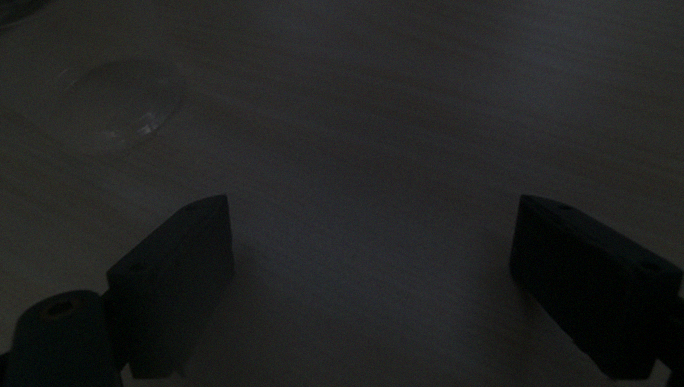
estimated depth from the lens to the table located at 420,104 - 138 mm
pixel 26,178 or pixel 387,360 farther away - Pixel 26,178
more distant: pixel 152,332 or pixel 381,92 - Pixel 381,92
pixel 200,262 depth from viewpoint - 75 mm
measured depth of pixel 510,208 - 117 mm
